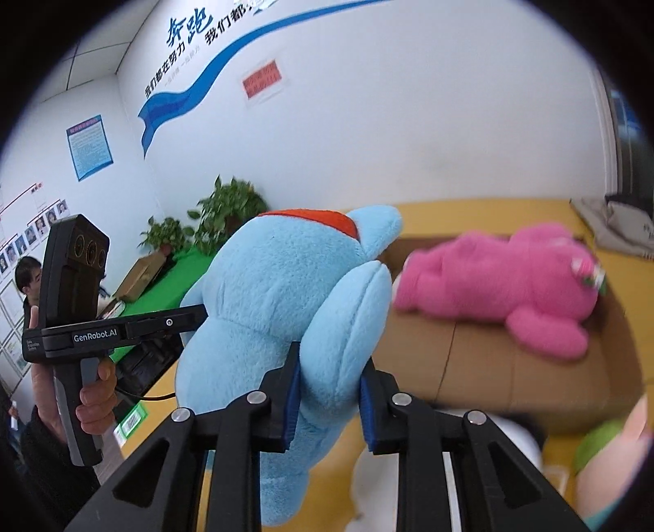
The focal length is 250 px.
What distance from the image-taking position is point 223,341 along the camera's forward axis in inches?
4.79

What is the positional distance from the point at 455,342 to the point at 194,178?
1765 millimetres

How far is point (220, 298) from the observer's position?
12.8cm

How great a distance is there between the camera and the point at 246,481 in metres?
0.04

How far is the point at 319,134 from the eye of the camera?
0.94 m

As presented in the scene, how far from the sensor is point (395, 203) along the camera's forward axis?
0.99 m

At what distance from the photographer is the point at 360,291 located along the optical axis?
11.3 cm

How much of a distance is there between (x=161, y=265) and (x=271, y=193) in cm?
81.7

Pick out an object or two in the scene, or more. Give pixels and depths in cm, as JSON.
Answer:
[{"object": "pink plush bear", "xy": [503, 282], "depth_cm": 28.9}, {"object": "cardboard box", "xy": [511, 368], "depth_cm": 25.8}]

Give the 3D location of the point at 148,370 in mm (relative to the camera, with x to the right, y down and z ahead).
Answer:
(-936, 450, 1008)

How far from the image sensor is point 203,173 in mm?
1389

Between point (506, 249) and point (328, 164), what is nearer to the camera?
point (506, 249)

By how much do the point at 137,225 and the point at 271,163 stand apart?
5.125 feet

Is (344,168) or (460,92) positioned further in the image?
(344,168)

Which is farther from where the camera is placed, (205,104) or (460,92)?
(205,104)

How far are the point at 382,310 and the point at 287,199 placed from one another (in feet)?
4.02

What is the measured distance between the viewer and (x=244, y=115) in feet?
3.35

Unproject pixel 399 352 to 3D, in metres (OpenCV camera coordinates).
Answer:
(0.107, 0.103, 0.359)
